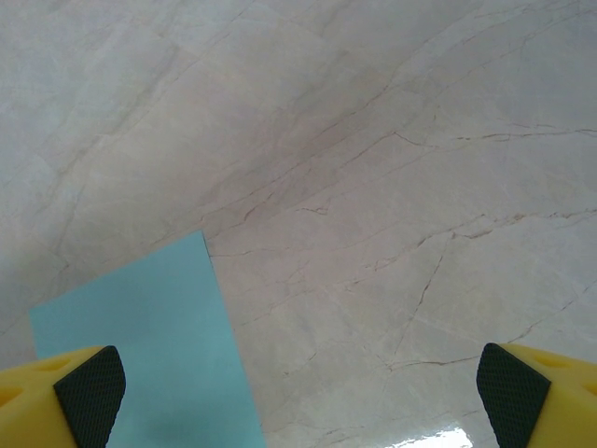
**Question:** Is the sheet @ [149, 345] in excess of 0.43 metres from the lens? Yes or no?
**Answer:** No

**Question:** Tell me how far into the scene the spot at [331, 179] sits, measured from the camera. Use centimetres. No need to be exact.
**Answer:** Around 23 centimetres

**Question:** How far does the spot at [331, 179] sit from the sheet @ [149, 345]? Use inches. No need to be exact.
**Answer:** Around 7 inches

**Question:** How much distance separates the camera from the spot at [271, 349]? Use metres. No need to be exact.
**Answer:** Around 0.24 metres

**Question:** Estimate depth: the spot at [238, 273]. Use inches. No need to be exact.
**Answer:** Around 10 inches

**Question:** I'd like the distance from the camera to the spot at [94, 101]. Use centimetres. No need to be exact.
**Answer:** Around 31 centimetres

